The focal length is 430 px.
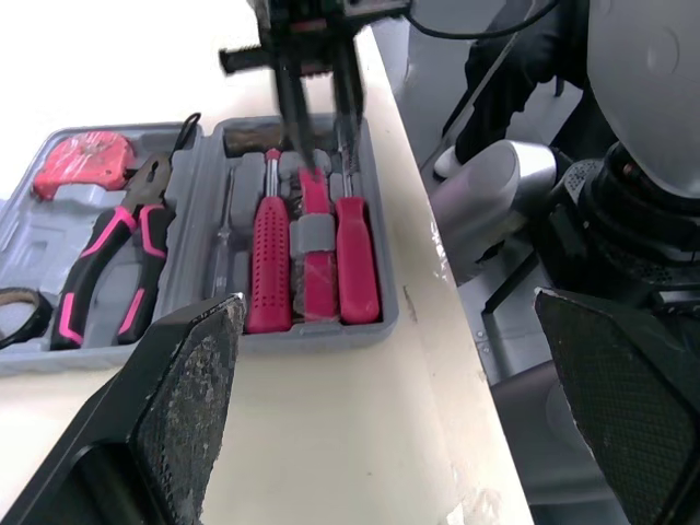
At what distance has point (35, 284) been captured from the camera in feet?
0.800

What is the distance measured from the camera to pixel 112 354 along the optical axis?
0.212 metres

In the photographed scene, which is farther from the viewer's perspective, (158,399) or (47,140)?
(47,140)

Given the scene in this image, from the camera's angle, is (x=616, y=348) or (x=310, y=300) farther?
(x=310, y=300)

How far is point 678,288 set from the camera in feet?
0.961

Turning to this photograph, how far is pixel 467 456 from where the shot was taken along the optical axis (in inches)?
7.97

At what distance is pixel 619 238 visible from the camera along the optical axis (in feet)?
1.001

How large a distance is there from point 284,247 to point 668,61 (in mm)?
215

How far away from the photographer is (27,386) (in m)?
0.226

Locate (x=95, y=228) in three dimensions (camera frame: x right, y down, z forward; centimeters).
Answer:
(-15.4, -2.2, 25.7)

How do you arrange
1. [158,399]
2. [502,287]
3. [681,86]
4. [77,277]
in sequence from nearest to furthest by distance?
1. [158,399]
2. [681,86]
3. [77,277]
4. [502,287]

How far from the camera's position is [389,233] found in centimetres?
28.4

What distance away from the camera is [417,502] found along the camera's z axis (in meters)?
0.191

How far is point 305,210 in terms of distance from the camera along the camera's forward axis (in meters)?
0.265

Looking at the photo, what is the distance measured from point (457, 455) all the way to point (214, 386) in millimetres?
158

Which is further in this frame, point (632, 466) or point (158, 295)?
point (158, 295)

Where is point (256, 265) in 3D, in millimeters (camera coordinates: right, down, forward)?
(-54, 1, 246)

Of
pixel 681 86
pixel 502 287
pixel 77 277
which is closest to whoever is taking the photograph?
pixel 681 86

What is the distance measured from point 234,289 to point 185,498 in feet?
0.598

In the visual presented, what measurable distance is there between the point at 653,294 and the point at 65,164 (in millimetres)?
417

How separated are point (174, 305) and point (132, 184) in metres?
0.105

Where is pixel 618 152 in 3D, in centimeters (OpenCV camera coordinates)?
(19.2, -8.0, 30.5)
